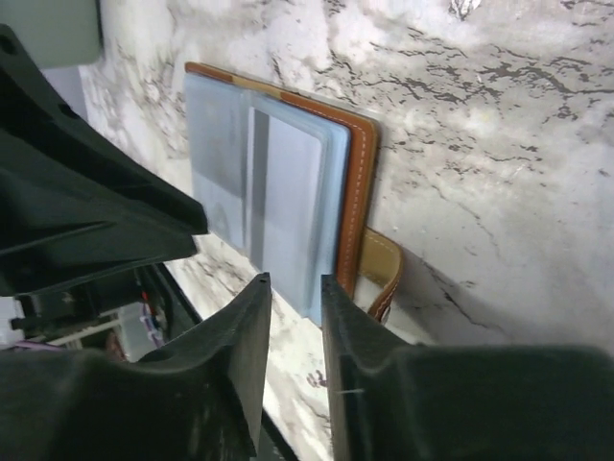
What's the z-distance of the point at (265,60) from the camera?
176 millimeters.
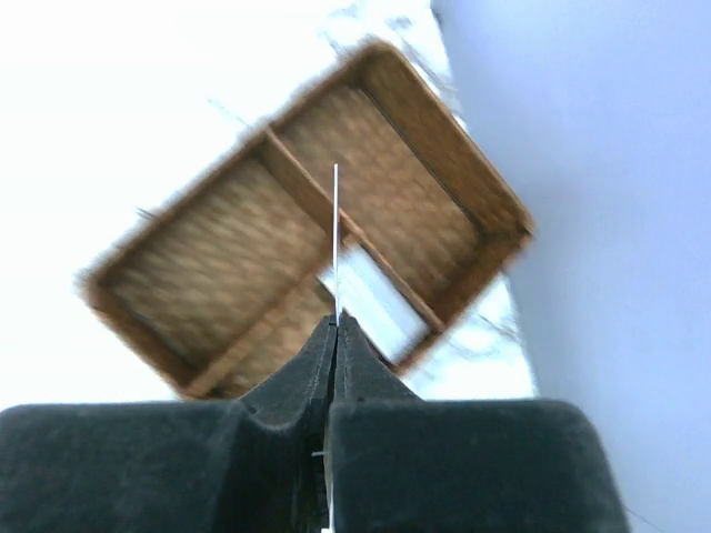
What's the z-distance of the point at (351,302) from the camera?
312 millimeters.
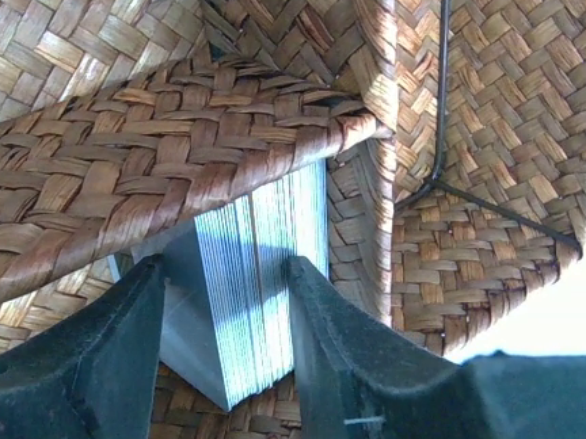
What's the z-distance of the point at (155,22) from the camera?
152 millimeters.
